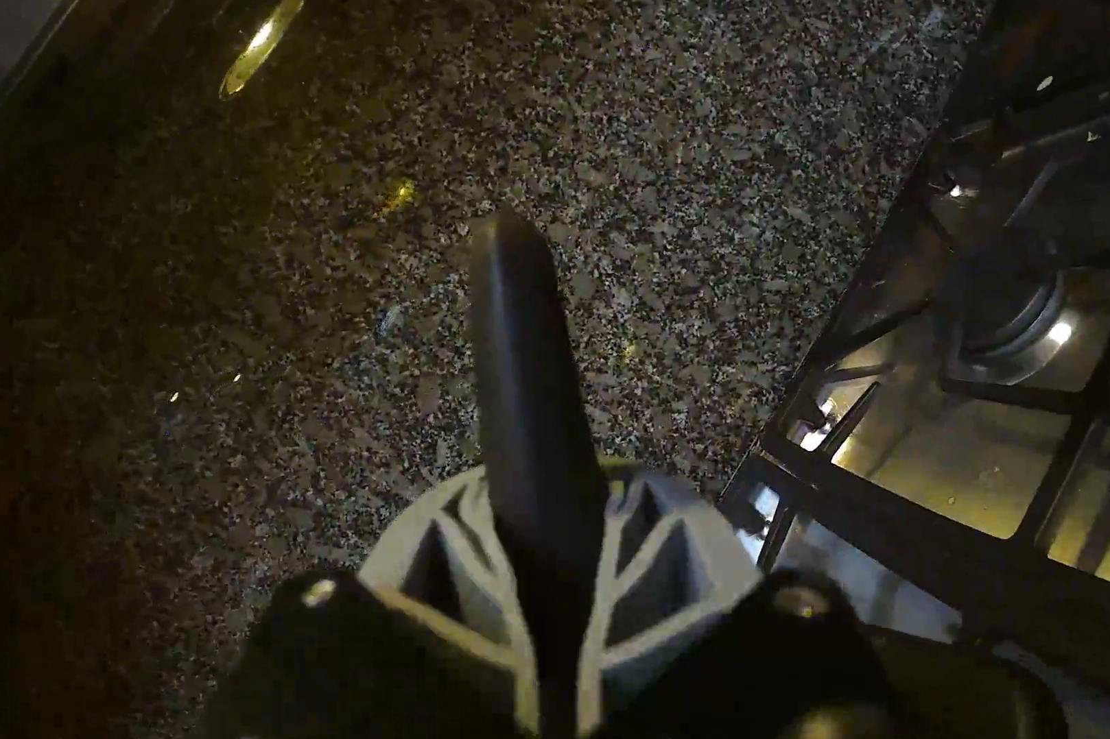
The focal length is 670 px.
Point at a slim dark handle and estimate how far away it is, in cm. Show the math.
Location: (547, 480)
Edges: (488, 483), (596, 457)
Apparent size = √((596 − 488)² + (483 − 457)²) = 111 px
Physical size ≈ 1.8 cm
Depth = focal length × physical size / apparent size = 670 × 1.8 / 111 = 10.9 cm
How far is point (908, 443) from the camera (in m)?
0.347
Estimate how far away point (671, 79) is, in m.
0.537
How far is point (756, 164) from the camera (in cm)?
54.3
